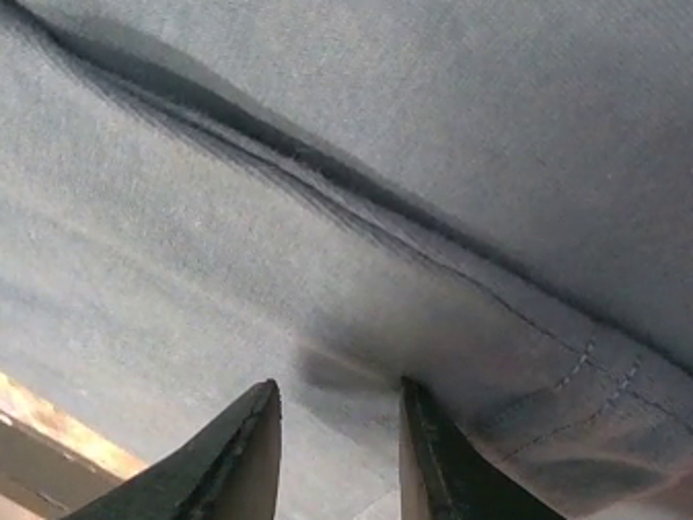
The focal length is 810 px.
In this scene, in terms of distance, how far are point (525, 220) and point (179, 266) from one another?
0.216ft

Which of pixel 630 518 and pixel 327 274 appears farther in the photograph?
pixel 630 518

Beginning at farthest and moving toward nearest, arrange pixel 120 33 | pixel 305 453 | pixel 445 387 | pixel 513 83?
pixel 305 453 > pixel 445 387 > pixel 120 33 > pixel 513 83

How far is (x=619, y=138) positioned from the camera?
3.55 inches

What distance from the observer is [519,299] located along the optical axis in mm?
114

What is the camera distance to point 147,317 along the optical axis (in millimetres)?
171

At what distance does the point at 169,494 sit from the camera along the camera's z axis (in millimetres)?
91

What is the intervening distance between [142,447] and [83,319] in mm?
57

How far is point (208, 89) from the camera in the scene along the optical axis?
115mm

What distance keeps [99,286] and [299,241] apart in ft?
0.216

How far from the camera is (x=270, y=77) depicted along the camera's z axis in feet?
0.352

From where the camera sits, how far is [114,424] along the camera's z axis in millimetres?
225

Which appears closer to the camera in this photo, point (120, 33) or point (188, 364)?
point (120, 33)

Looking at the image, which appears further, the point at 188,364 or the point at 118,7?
the point at 188,364

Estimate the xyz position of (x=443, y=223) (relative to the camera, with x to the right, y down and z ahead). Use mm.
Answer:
(14, -5, 113)

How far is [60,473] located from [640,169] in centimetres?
27.6

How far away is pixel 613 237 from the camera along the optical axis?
101 millimetres

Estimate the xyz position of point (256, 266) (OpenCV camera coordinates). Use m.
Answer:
(-0.015, 0.001, 0.134)

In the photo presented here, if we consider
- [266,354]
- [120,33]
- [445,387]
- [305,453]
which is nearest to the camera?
[120,33]

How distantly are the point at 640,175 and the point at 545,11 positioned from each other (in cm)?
2.3

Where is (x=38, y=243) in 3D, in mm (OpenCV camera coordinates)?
(-64, -3, 171)

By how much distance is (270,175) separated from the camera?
117 mm
